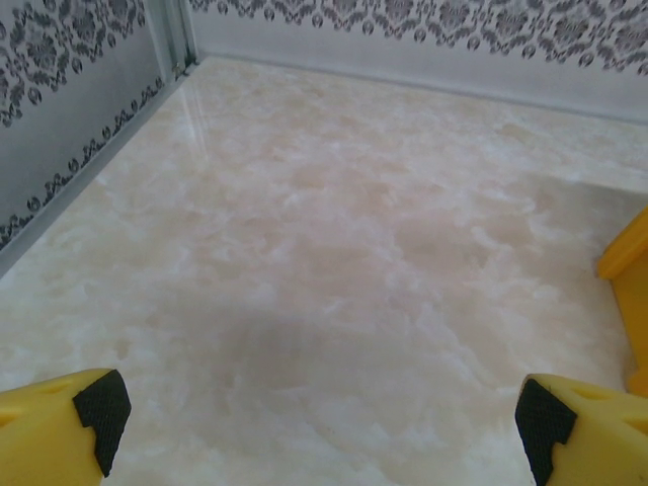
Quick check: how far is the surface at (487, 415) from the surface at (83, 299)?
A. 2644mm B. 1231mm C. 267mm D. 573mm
C

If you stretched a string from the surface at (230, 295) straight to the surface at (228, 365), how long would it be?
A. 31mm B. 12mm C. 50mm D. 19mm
C

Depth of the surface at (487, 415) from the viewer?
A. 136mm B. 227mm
B

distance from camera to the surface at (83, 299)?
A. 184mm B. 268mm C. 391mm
B

